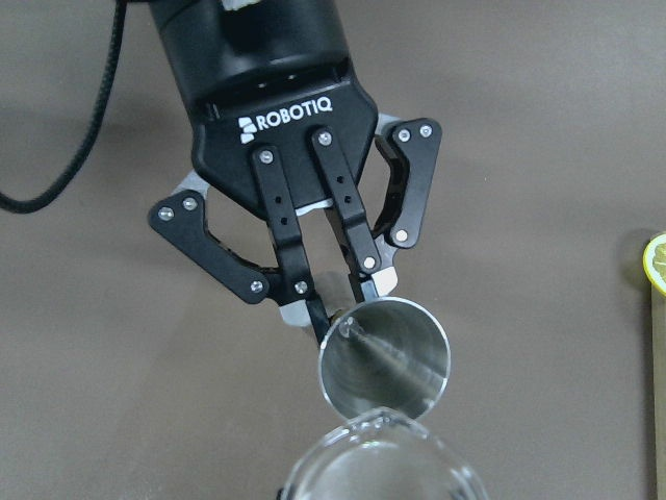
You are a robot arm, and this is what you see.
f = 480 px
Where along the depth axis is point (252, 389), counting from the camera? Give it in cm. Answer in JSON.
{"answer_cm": 34.8}
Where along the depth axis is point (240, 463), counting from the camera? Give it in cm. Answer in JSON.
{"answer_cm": 33.4}
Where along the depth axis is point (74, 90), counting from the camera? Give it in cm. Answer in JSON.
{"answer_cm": 40.3}
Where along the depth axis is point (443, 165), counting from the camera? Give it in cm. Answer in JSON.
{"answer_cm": 41.2}
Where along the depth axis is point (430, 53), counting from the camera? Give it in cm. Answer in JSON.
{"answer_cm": 44.3}
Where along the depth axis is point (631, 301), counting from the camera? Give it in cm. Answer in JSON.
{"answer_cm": 39.1}
